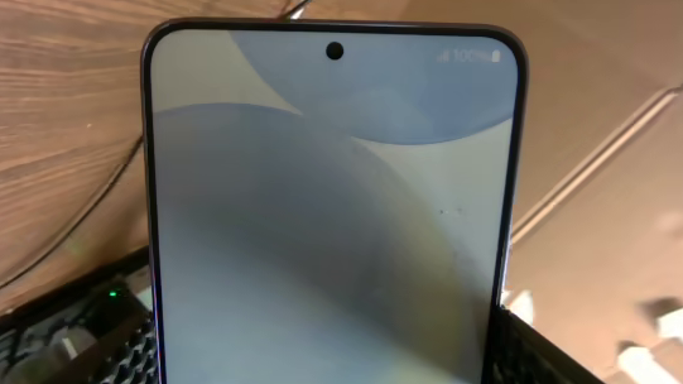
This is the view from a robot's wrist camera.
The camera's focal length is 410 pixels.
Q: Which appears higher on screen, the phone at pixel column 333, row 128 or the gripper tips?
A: The phone at pixel column 333, row 128 is higher in the camera image.
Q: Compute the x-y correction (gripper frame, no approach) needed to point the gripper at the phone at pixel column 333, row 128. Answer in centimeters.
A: It's 0.5 centimeters right and 4.8 centimeters up.
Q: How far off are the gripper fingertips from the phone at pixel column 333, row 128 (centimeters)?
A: 4.9 centimeters, roughly.
